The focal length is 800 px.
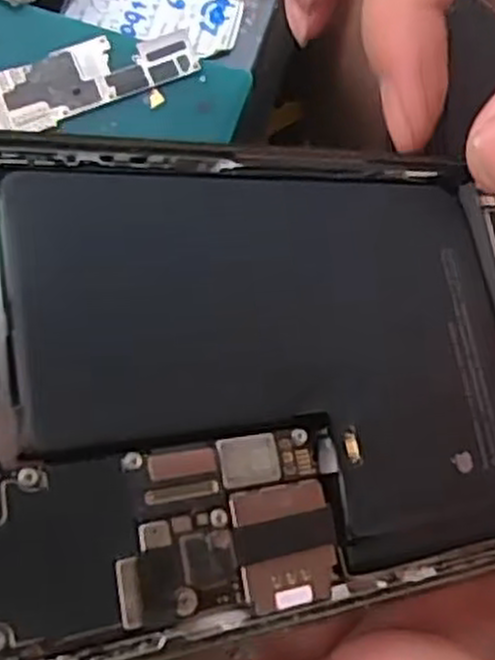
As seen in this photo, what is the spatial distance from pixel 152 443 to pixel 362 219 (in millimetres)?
58

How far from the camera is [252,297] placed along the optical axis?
13.3 cm

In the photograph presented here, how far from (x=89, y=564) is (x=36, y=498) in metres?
0.011

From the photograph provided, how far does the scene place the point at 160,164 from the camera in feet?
0.432

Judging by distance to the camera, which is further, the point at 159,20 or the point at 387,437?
the point at 159,20

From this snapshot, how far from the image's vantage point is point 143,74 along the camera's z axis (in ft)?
0.788

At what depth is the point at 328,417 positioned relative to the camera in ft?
0.426

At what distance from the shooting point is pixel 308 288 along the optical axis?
5.42 inches

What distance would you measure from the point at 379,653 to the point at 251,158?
0.083 metres

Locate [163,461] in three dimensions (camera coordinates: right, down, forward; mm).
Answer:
(-12, 19, 117)

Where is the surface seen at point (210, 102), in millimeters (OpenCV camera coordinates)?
(-11, -70, 239)

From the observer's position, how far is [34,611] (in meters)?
0.104

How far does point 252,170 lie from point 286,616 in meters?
0.072

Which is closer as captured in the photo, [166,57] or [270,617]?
[270,617]

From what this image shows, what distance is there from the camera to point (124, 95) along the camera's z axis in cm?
23.8

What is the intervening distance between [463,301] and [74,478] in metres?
0.079

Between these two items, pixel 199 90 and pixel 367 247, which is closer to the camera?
pixel 367 247

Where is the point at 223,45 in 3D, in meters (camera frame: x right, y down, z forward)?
(-0.008, -0.097, 0.265)

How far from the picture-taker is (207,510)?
0.388ft

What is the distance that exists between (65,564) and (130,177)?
0.059m

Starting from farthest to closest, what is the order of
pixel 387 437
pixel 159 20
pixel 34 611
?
pixel 159 20 → pixel 387 437 → pixel 34 611

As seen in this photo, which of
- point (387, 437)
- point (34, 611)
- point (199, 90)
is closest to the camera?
point (34, 611)

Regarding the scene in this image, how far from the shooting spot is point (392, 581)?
0.128 metres
